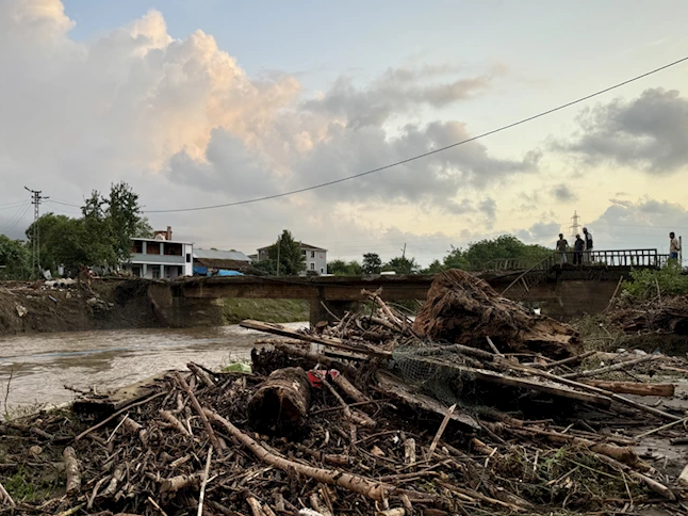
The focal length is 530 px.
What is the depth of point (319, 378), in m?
6.75
